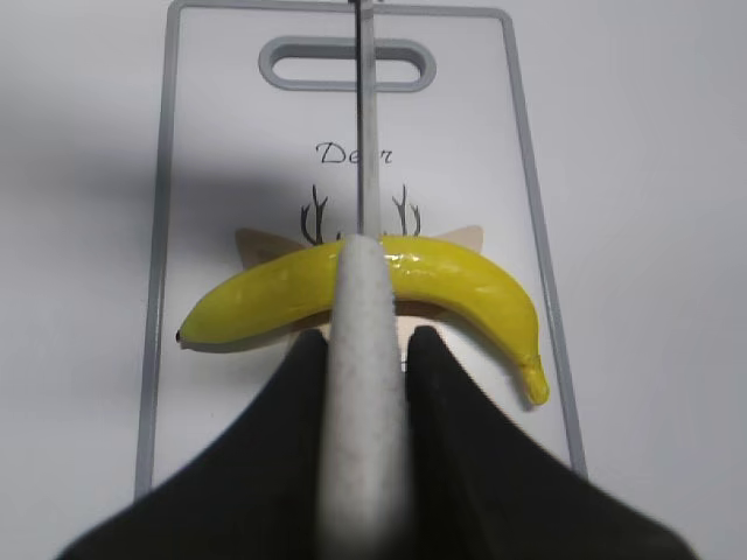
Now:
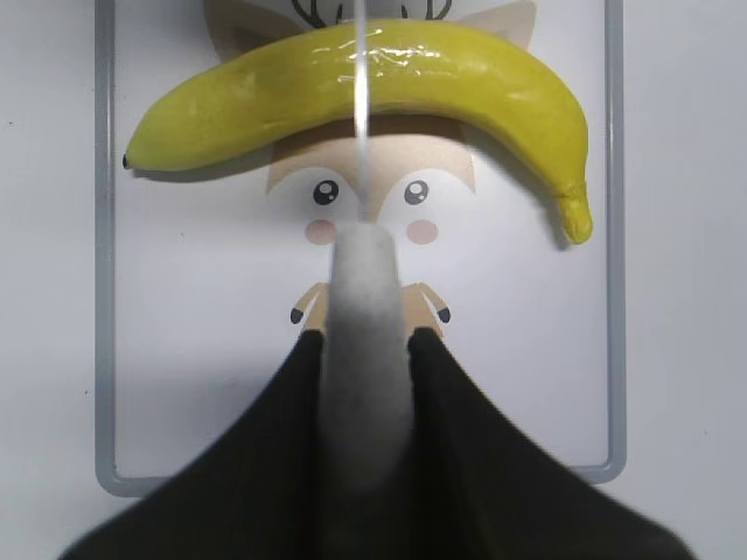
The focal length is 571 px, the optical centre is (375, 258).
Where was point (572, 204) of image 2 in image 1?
[531, 372]
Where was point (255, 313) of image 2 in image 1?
hidden
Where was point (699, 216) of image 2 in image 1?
[635, 384]
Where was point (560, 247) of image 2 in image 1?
[526, 408]
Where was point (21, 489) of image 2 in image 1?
out of view
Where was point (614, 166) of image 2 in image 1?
[562, 343]
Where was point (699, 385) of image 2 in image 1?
hidden
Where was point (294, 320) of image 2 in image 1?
hidden
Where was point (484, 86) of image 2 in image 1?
[457, 282]
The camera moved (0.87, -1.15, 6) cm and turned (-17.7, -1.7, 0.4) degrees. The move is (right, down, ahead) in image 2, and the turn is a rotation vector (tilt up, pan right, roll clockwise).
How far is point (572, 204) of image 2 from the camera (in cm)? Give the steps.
In image 1: (531, 372)
Lens distortion: small
Corrected for the turn = (531, 372) rotated by (17.7, 1.7, -0.4) degrees = (547, 193)
Parallax in x = 547 - 572 = -25 px
Pixels from centre = 547 - 375 = 172 px
Depth = (focal length × move right - pixels from centre × move ahead) / parallax = (571 × 0.87 - 172 × 6) / (-25) = (496.77 - 1032) / (-25) = -535.23 / (-25) = 21.4 cm
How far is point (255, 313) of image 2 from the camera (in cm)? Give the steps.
In image 1: hidden, so can't triangulate
Depth by eye ≈ 23.8 cm
